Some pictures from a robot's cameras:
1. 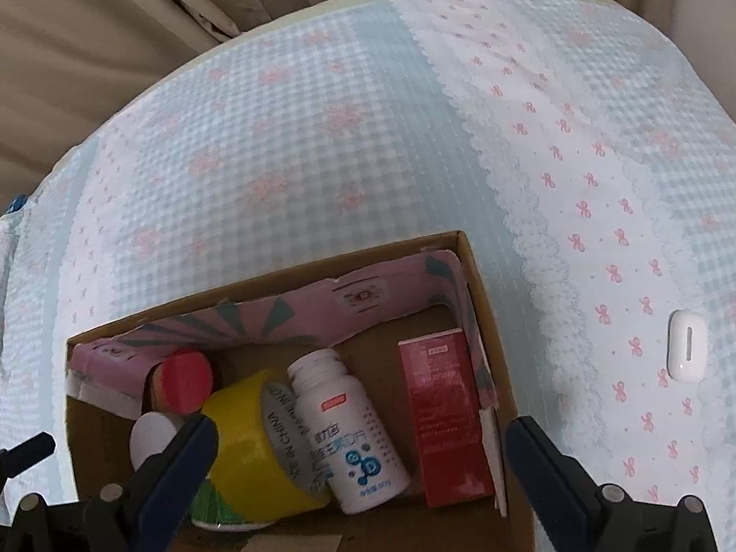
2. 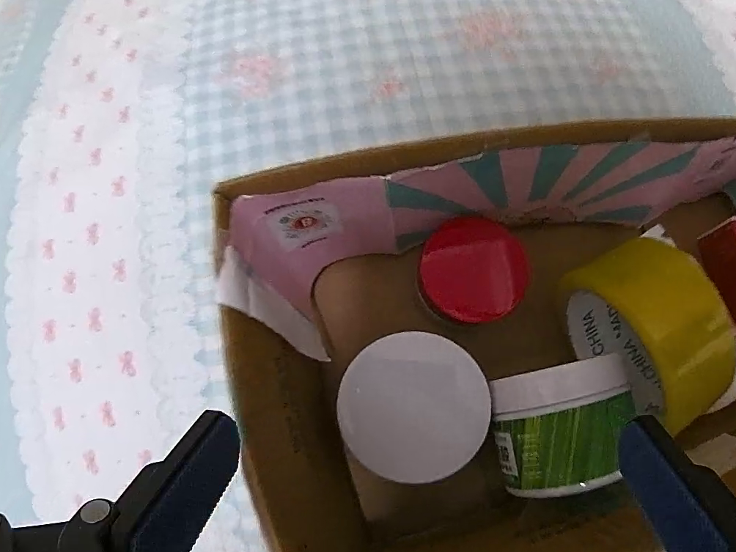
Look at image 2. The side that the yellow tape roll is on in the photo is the right.
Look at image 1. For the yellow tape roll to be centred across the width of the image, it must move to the right.
